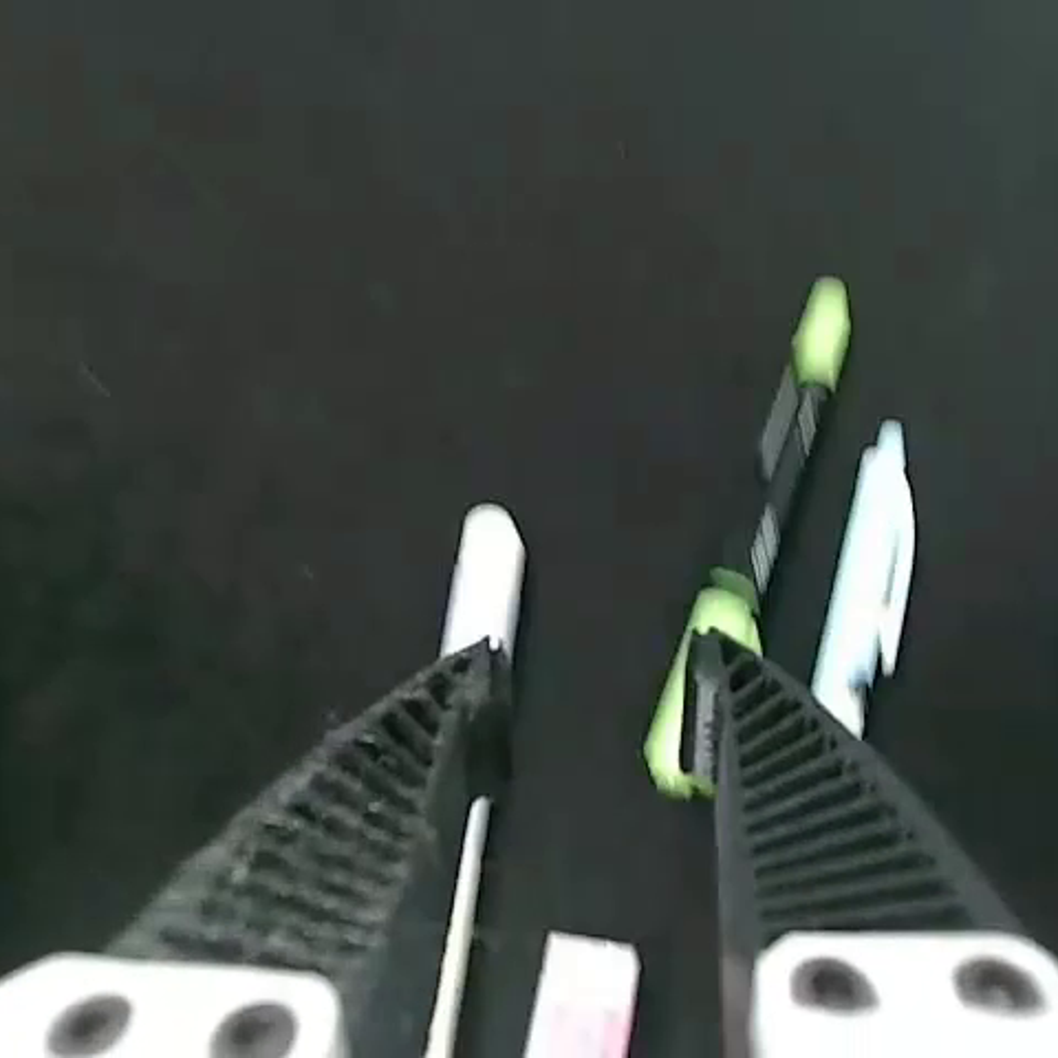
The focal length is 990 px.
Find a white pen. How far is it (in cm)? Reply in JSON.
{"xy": [481, 585], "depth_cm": 22.3}
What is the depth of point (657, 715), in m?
0.22
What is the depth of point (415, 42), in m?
0.30
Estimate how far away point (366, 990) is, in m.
0.08
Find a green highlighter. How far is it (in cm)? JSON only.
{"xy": [781, 468], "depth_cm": 24.4}
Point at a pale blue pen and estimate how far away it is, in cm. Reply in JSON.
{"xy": [869, 569], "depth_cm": 23.0}
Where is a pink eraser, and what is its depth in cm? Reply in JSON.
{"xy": [580, 992], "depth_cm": 18.4}
